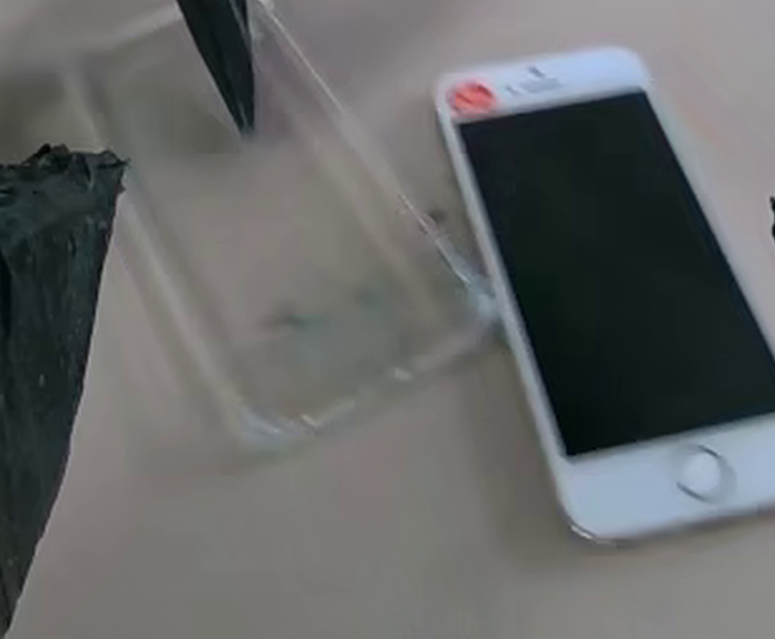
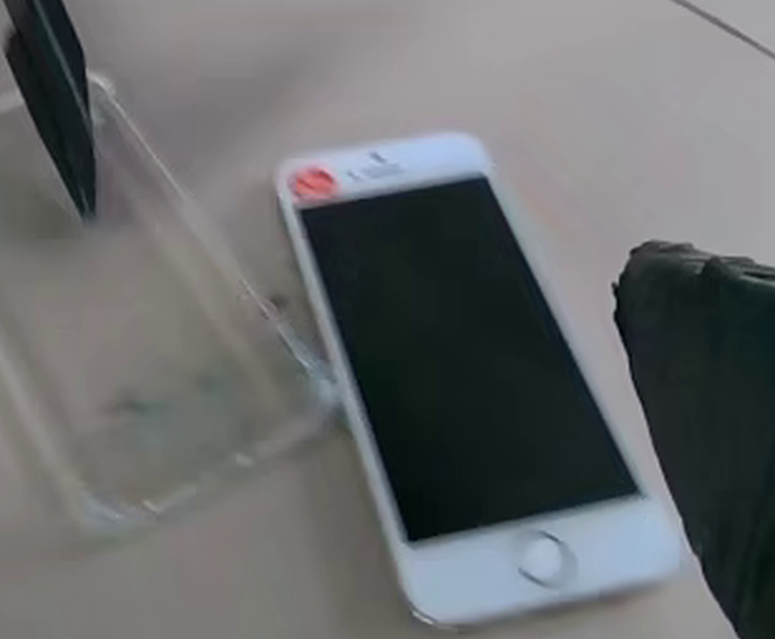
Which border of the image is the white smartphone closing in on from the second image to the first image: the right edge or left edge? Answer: right edge
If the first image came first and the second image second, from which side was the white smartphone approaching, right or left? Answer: right
